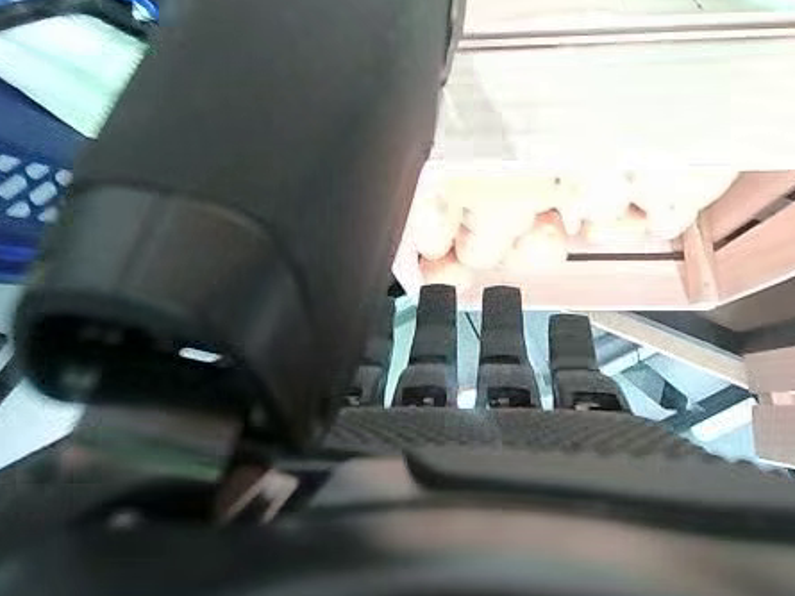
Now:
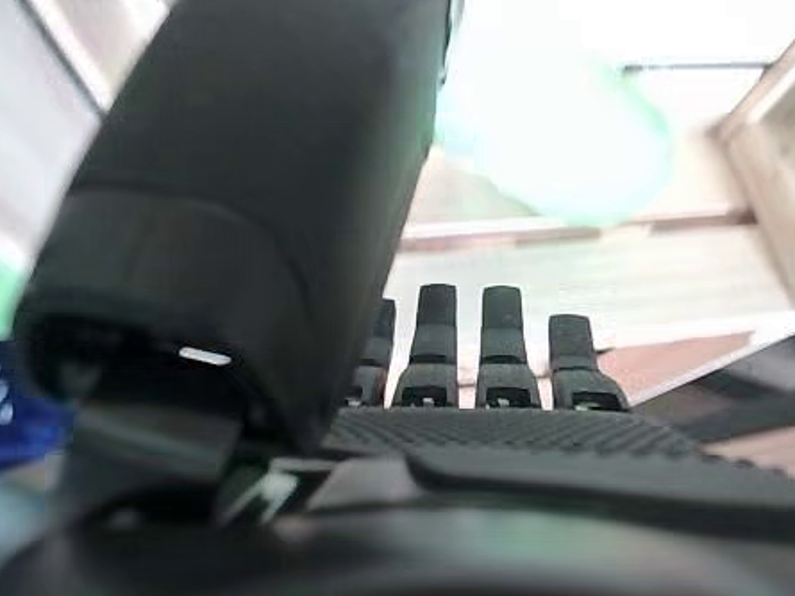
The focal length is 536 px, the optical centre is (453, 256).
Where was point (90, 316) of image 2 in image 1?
on the gripper
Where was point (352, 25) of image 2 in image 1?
on the gripper
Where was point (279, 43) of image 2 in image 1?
on the gripper
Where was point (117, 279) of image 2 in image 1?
on the gripper
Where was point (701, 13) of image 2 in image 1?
out of view
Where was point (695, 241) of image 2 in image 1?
out of view
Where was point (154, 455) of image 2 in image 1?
on the gripper
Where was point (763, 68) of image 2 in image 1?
out of view
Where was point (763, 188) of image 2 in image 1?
out of view
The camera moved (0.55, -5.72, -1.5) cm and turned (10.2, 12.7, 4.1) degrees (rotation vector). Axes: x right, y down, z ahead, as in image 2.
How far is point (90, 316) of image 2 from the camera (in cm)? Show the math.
Match in image 1: it moves with the camera, so can't triangulate
Depth ≈ 4.9 cm
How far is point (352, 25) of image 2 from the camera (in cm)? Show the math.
Match in image 1: it moves with the camera, so can't triangulate
Depth ≈ 6.5 cm
